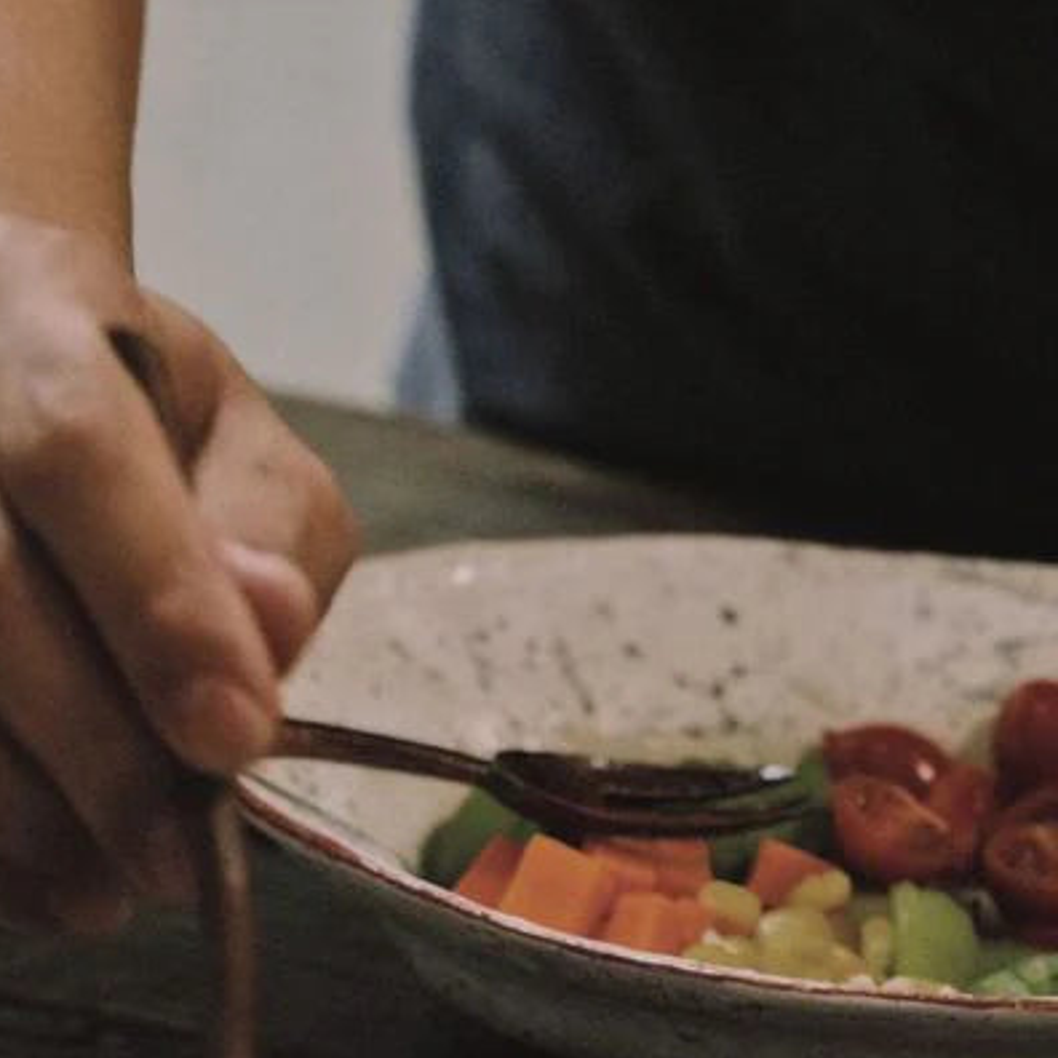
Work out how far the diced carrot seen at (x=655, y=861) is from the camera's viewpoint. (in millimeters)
roughly 682 millimeters
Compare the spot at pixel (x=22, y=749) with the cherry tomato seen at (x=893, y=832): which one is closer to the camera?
the spot at pixel (x=22, y=749)
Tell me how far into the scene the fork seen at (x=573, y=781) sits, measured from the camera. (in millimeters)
roughly 683 millimeters
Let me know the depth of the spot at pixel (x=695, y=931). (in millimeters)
roughly 665 millimeters
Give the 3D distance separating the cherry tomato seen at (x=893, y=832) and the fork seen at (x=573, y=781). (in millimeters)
roughly 47 millimeters
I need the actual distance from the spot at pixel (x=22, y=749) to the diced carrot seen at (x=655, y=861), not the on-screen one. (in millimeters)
roughly 143 millimeters
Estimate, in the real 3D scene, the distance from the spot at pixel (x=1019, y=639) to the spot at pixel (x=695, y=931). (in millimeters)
roughly 90 millimeters
